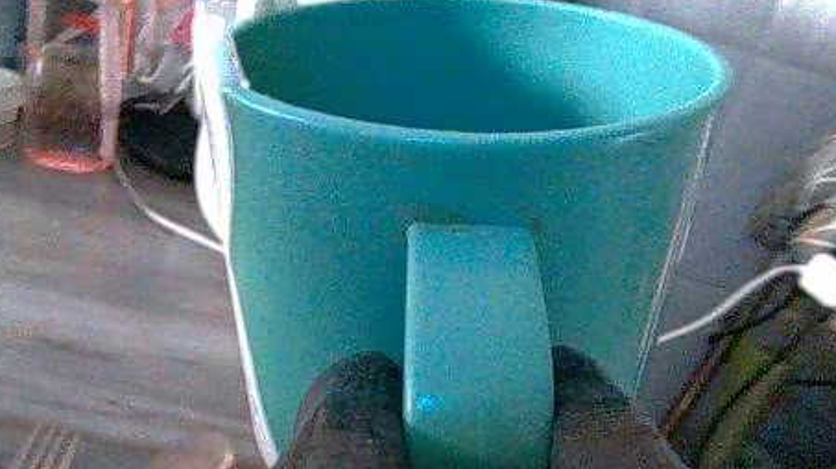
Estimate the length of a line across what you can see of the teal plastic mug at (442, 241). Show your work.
True size ≈ 7.0 cm
Edges: (217, 177), (659, 303)
Size in pixels = √((659 − 217)² + (303 − 177)²) = 460 px
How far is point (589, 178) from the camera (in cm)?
8.9
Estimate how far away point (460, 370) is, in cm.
7.5
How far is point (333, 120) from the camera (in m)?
0.089
